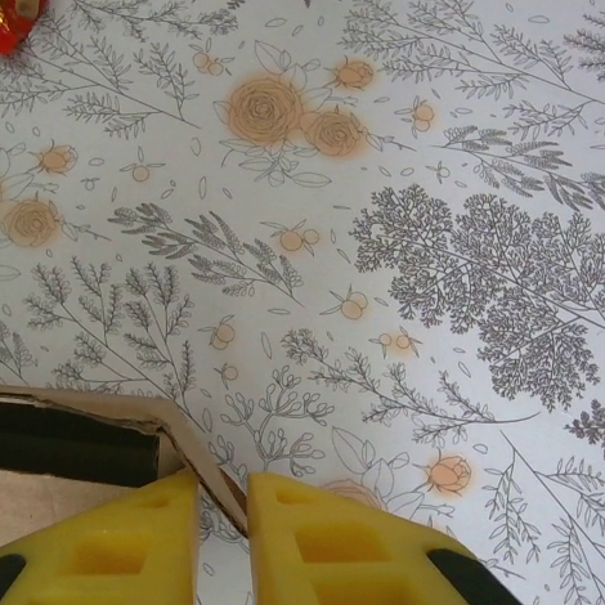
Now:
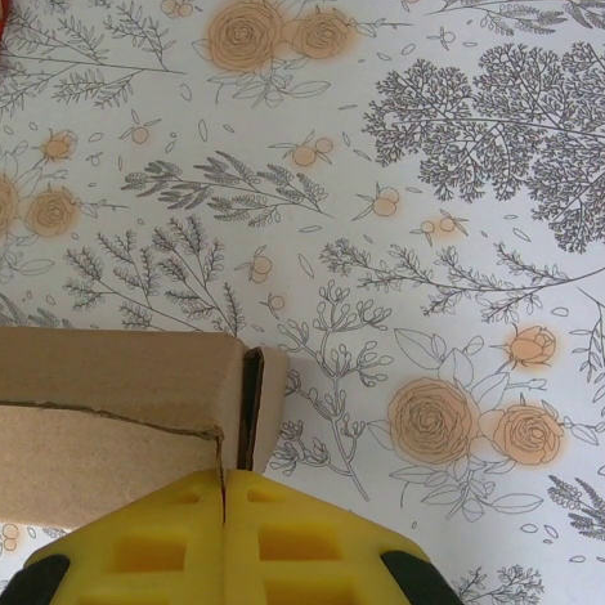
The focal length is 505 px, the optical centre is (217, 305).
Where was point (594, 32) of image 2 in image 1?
[563, 208]
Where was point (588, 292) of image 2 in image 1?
[508, 437]
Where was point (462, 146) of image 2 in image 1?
[433, 274]
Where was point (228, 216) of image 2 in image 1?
[205, 277]
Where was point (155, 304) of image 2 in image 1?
[111, 342]
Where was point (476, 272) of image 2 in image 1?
[418, 393]
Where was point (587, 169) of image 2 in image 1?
[532, 326]
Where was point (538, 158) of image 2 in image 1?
[494, 304]
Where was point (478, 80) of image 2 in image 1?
[460, 218]
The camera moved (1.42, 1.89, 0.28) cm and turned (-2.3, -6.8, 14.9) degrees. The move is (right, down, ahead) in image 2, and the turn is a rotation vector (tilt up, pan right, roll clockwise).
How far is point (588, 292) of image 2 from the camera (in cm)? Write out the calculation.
Same point in image 1: (508, 437)
Lens distortion: too large to triangulate
Depth by eye ~ 22.5 cm
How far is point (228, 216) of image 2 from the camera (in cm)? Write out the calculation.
Same point in image 1: (205, 277)
Lens distortion: small
Corrected for the turn = (205, 277) rotated by (2.3, 6.8, -14.9) degrees = (255, 253)
Shift in y = 253 - 216 = 37 px
Pixels from centre = 253 - 305 = -52 px
Depth = (focal length * move down - pixels from centre * move ahead) / shift = (505 * 1.89 - (-52) * 0.28) / 37 = (954.45 - (-14.56)) / 37 = 969.01 / 37 = 26.2 cm
